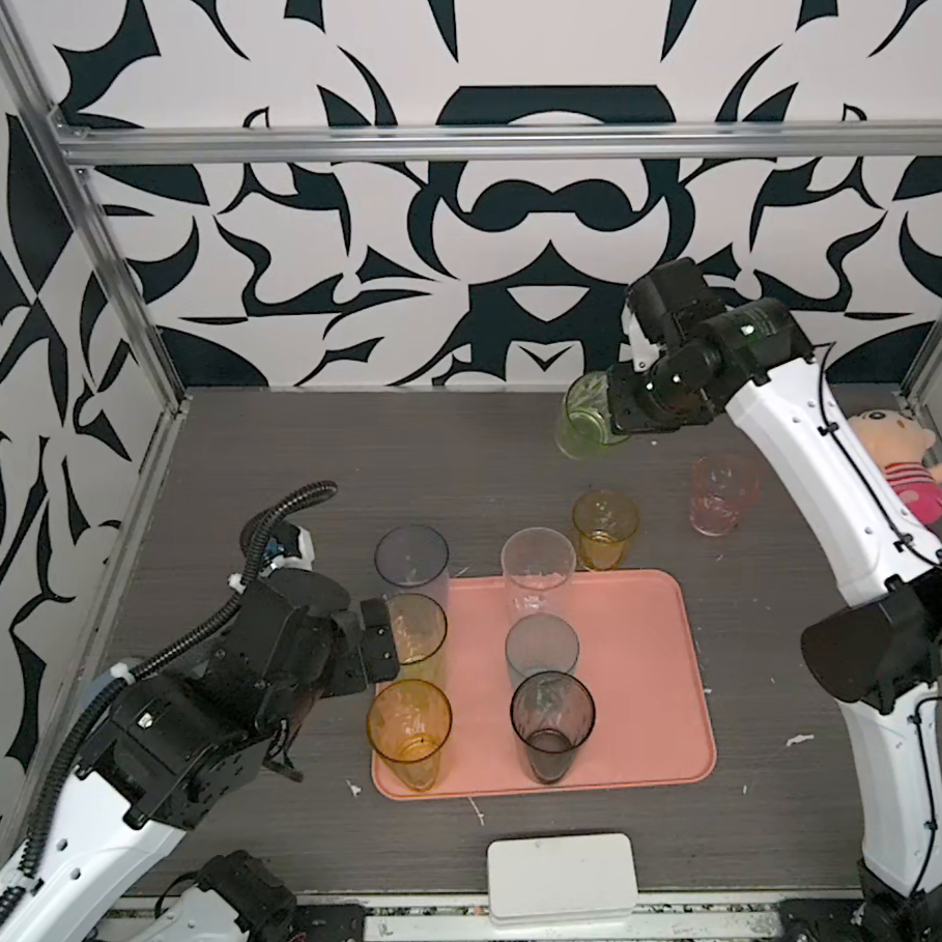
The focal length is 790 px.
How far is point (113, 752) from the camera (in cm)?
45.9
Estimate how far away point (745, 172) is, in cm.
101.5
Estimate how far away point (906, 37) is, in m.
0.883
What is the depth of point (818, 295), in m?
1.165
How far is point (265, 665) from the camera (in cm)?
49.8
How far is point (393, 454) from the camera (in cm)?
127.3
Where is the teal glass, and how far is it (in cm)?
(538, 640), 84.7 cm
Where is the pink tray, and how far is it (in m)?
(638, 643), 1.002 m
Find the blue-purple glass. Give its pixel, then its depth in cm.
(410, 557), 88.0 cm
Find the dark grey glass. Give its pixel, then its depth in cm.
(551, 715), 85.3 cm
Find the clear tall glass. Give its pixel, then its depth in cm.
(538, 564), 92.0 cm
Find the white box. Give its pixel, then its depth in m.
(570, 878), 0.752 m
